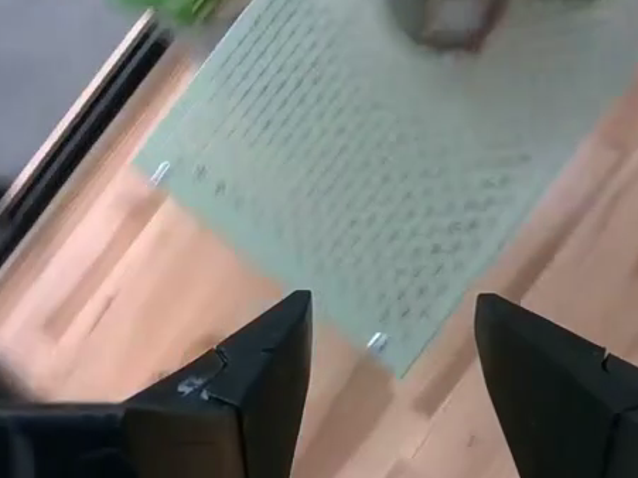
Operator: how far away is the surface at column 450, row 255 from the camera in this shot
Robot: 0.262 m
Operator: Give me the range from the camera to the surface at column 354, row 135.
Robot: 0.280 m
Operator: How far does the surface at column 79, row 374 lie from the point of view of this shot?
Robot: 0.445 m
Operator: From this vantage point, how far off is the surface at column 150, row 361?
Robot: 0.435 m
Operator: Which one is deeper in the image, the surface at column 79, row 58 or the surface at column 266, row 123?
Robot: the surface at column 79, row 58
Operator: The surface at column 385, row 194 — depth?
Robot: 0.273 m
